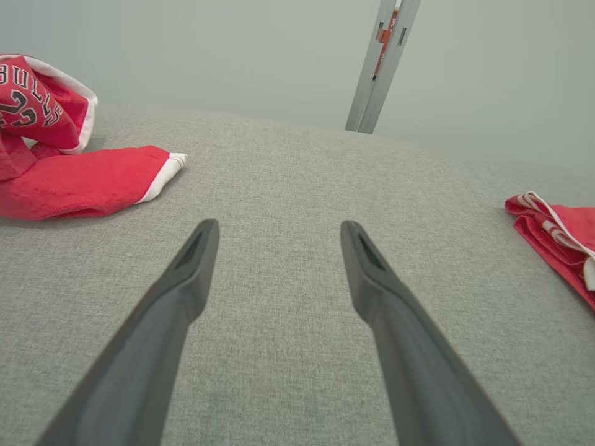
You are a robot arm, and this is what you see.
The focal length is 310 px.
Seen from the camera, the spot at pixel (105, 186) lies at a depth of 22 centimetres.
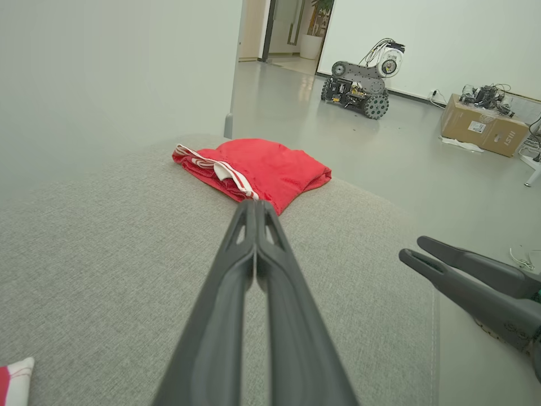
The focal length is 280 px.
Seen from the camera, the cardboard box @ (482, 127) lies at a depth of 201 centimetres.
